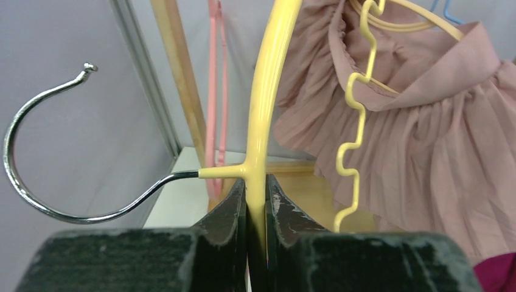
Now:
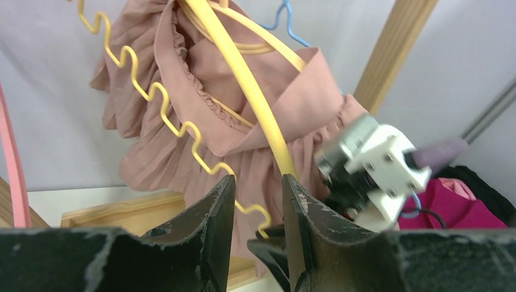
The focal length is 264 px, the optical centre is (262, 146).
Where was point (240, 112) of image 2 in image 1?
[387, 83]
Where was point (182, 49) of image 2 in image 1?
[343, 33]
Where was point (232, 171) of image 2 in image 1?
[375, 129]
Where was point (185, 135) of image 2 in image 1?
[333, 102]
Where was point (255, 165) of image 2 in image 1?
[399, 123]
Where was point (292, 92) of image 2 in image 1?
[450, 56]
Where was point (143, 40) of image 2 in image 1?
[316, 26]
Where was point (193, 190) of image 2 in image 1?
[328, 152]
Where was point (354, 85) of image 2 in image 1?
hidden
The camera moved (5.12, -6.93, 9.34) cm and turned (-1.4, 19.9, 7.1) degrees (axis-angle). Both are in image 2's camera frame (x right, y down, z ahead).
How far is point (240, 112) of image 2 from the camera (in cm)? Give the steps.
In image 1: (387, 83)
Lens distortion: small
Without the rotation = (387, 83) rotated by (1.4, -19.9, -7.1) degrees = (280, 74)
Parallax in x = 280 - 240 = 40 px
Pixels from centre = 280 - 262 = 18 px
Depth = (focal length · move right - pixels from centre · move ahead) / parallax = (264 · 5.12 - 18 · 9.34) / 40 = (1351.68 - 168.12) / 40 = 1183.56 / 40 = 29.6 cm
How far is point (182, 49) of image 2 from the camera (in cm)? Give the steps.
In image 1: (343, 33)
Lens distortion: small
Without the rotation = (343, 33) rotated by (1.4, -19.9, -7.1) degrees = (235, 26)
Parallax in x = 235 - 182 = 53 px
Pixels from centre = 235 - 262 = -27 px
Depth = (focal length · move right - pixels from centre · move ahead) / parallax = (264 · 5.12 - (-27) · 9.34) / 53 = (1351.68 - (-252.18)) / 53 = 1603.86 / 53 = 30.3 cm
